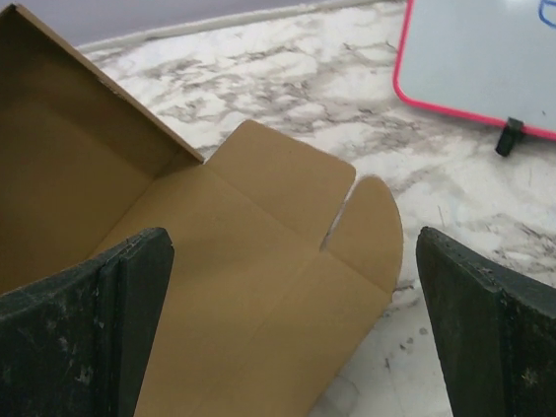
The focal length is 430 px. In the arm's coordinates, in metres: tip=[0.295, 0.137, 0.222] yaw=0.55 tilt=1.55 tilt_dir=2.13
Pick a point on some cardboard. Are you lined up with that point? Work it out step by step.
Cardboard: pixel (38, 168)
Going straight down, the gripper lands at: (381, 382)
Gap right in the image: about -0.259 m
Gap up in the image: about 0.161 m
Image right, in the arm's axes = (cos(yaw), sin(yaw)) = (cos(0.55), sin(0.55)) = (0.853, 0.523)
Image up, in the arm's axes = (-sin(yaw), cos(yaw)) = (-0.523, 0.853)
Move = gap right * image right + gap up * image up = -0.259 * (0.853, 0.523) + 0.161 * (-0.523, 0.853) = (-0.305, 0.002) m
Target = tip + move = (0.295, 0.137) + (-0.305, 0.002) = (-0.010, 0.139) m
Length of the move = sqrt((-0.305)^2 + 0.002^2) = 0.305 m
Lined up (within 0.02 m)? 0.305 >= 0.02, so no
